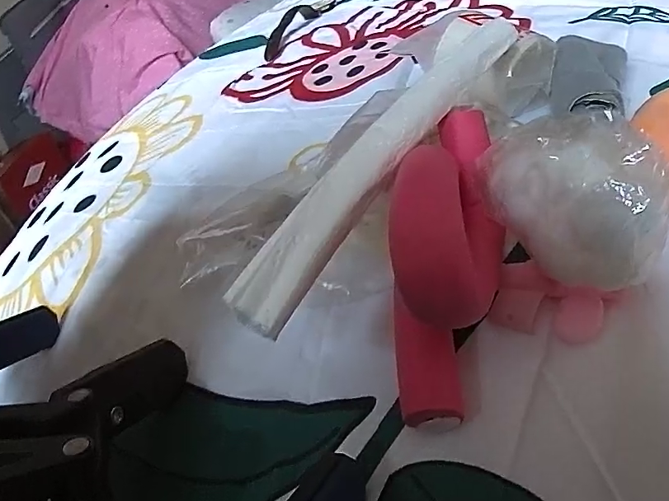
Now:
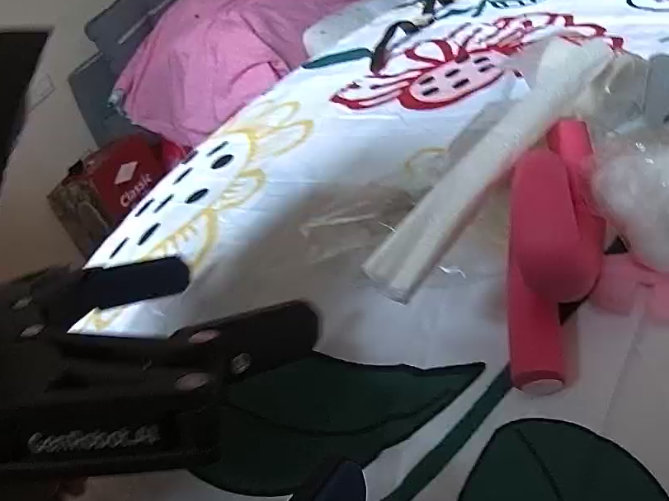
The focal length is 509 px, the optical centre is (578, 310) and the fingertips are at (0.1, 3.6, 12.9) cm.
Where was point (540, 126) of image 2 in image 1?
[431, 116]
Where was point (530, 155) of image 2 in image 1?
[417, 151]
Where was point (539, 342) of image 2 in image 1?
[430, 372]
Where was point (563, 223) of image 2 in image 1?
[451, 232]
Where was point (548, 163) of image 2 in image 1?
[436, 161]
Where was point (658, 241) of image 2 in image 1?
[566, 249]
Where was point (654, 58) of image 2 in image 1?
[563, 39]
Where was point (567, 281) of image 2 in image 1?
[456, 301]
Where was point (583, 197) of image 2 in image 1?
[477, 199]
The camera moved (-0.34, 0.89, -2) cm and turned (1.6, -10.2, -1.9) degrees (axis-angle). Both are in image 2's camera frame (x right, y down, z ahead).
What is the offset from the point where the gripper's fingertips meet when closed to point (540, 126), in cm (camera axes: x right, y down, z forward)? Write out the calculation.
In image 1: (431, 116)
Lens distortion: too large to triangulate
Estimated depth ≈ 15.6 cm
Right of the camera ≈ -1.2 cm
Down from the camera ≈ -5.9 cm
From the fingertips = (right, down, depth) − fingertips = (-1.2, -5.9, 15.6) − (0.1, 3.6, 12.9) = (-1.3, -9.5, 2.7) cm
If I closed now, would that point be between the fingertips? no
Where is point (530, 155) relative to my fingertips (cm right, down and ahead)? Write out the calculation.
In image 1: (417, 151)
Lens distortion: too large to triangulate
Estimated depth ≈ 14.6 cm
Right of the camera ≈ -1.4 cm
Down from the camera ≈ -4.6 cm
From the fingertips = (right, down, depth) − fingertips = (-1.4, -4.6, 14.6) − (0.1, 3.6, 12.9) = (-1.5, -8.2, 1.7) cm
If I closed now, would that point be between the fingertips? no
